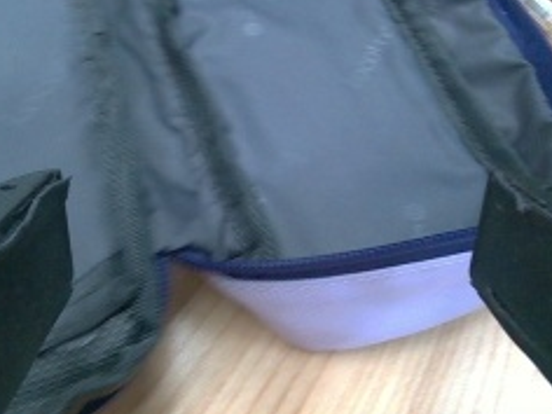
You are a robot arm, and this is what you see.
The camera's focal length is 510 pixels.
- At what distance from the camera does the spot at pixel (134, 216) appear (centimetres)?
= 12.4
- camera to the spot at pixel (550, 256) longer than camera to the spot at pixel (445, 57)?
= No.
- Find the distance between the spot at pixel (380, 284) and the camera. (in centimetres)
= 13.2
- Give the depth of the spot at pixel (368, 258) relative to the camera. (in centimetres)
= 12.7
